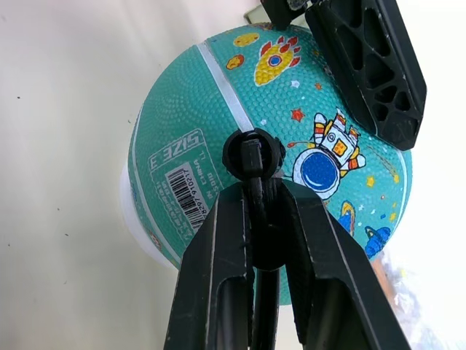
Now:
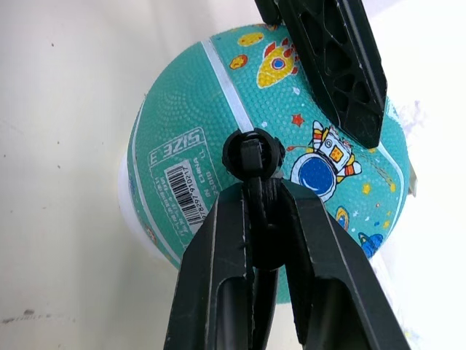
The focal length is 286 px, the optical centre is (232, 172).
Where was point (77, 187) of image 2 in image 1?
[95, 241]
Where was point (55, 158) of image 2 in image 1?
[66, 219]
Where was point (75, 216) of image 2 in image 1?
[102, 272]
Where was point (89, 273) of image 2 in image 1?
[131, 323]
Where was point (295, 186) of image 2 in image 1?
on the gripper
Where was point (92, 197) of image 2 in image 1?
[113, 247]
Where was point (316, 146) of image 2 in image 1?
moved
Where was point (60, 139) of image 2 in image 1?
[64, 196]
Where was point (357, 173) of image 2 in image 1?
moved
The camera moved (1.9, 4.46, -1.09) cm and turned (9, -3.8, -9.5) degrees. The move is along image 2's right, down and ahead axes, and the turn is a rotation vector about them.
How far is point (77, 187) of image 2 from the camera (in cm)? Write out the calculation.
In image 1: (95, 241)
Lens distortion: small
With the camera's turn undone = (95, 241) rotated by (-9, 3.8, 9.5) degrees = (99, 265)
Shift in y = 265 - 187 = 78 px
Pixels from centre = 265 - 172 = 93 px
Depth = (focal length * move down - pixels from centre * move ahead) / shift = (286 * 4.46 - 93 * (-1.09)) / 78 = (1275.56 - (-101.37)) / 78 = 1376.93 / 78 = 17.7 cm
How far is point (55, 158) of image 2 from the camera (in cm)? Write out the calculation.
In image 1: (66, 219)
Lens distortion: small
With the camera's turn undone = (66, 219) rotated by (-9, 3.8, 9.5) degrees = (77, 237)
Shift in y = 237 - 158 = 79 px
Pixels from centre = 237 - 172 = 65 px
Depth = (focal length * move down - pixels from centre * move ahead) / shift = (286 * 4.46 - 65 * (-1.09)) / 79 = (1275.56 - (-70.85)) / 79 = 1346.41 / 79 = 17.0 cm
